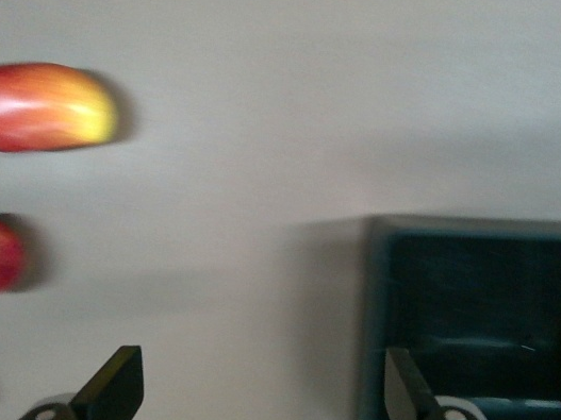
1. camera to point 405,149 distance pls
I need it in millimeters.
335 mm
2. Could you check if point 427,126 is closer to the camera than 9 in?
no
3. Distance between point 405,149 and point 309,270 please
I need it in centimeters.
12.9 cm
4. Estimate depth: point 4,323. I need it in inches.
14.7 in
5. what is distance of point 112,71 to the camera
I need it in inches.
13.1 in
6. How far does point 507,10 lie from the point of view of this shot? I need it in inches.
12.4 in
